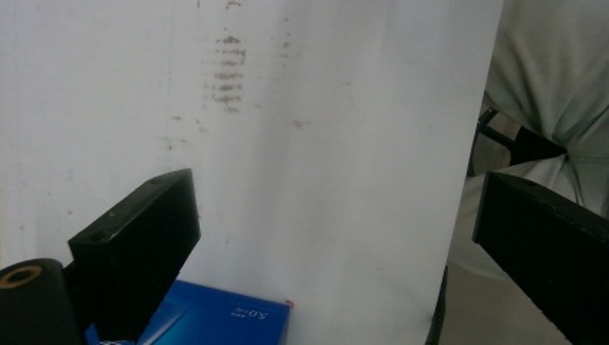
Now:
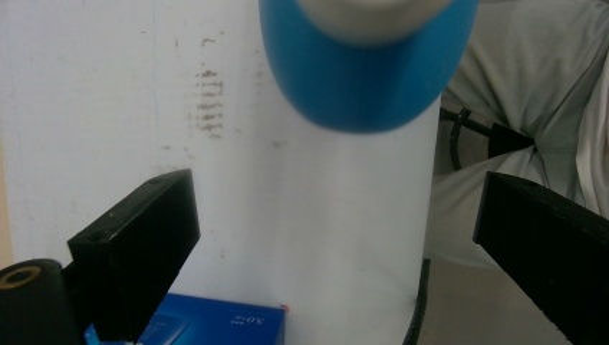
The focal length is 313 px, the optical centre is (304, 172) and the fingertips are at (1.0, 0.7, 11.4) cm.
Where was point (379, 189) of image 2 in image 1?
[406, 182]
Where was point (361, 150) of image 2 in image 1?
[389, 136]
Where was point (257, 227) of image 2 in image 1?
[268, 214]
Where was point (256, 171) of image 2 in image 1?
[272, 152]
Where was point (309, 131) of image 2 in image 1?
[334, 110]
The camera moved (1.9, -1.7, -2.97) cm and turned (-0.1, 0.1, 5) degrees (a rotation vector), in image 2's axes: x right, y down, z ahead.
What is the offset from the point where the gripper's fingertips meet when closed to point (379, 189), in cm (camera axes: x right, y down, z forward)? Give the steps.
Same point in image 1: (406, 182)
Lens distortion: small
Corrected for the turn = (406, 182) rotated by (0.1, -0.1, -5) degrees = (406, 173)
Parallax in x = 406 − 379 = 27 px
Pixels from centre = 406 − 304 = 102 px
Depth = (focal length × move right − pixels from centre × move ahead) ÷ parallax = (313 × 1.9 − 102 × (-2.97)) ÷ 27 = (594.7 − (-302.94)) ÷ 27 = 897.64 ÷ 27 = 33.2 cm
Right of the camera = (x − centre x) × depth ÷ focal length = (379 − 304) × 33.2 ÷ 313 = 8.0 cm
Down from the camera = (y − centre y) × depth ÷ focal length = (189 − 172) × 33.2 ÷ 313 = 1.8 cm
From the fingertips = (right, down, depth) − fingertips = (8.0, 1.8, 33.2) − (1.0, 0.7, 11.4) = (7.0, 1.1, 21.8) cm
Between the fingers? no
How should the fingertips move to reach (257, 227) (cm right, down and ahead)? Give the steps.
Same point in image 1: (268, 214)
Lens distortion: small
Corrected for the turn = (268, 214) rotated by (0.1, -0.1, -5) degrees = (271, 216)
Parallax in x = 271 − 257 = 14 px
Pixels from centre = 271 − 304 = -33 px
Depth = (focal length × move right − pixels from centre × move ahead) ÷ parallax = (313 × 1.9 − (-33) × (-2.97)) ÷ 14 = (594.7 − 98.01) ÷ 14 = 496.69 ÷ 14 = 35.5 cm
Right of the camera = (x − centre x) × depth ÷ focal length = (257 − 304) × 35.5 ÷ 313 = -5.3 cm
Down from the camera = (y − centre y) × depth ÷ focal length = (227 − 172) × 35.5 ÷ 313 = 6.2 cm
From the fingertips = (right, down, depth) − fingertips = (-5.3, 6.2, 35.5) − (1.0, 0.7, 11.4) = (-6.3, 5.5, 24.1) cm
Between the fingers? no
